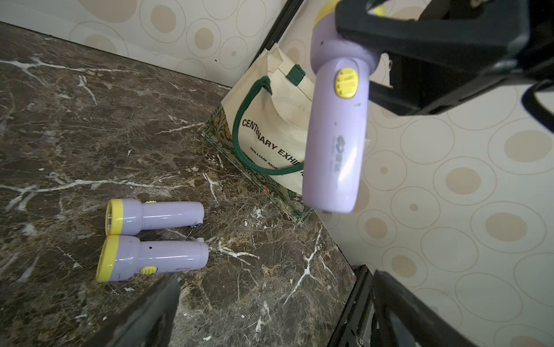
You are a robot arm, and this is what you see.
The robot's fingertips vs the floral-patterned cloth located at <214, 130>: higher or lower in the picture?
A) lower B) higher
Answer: A
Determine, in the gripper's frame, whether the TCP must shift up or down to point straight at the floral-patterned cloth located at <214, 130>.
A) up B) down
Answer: B
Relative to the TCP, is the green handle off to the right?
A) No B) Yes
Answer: A
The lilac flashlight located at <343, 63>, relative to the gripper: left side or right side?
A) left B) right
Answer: B
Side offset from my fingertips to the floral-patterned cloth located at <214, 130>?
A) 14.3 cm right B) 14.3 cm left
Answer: B
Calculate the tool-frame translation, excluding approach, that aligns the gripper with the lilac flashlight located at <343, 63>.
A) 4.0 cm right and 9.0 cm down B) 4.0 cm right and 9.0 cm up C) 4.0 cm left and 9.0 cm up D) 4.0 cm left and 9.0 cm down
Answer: B
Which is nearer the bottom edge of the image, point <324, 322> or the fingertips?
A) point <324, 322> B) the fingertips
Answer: A
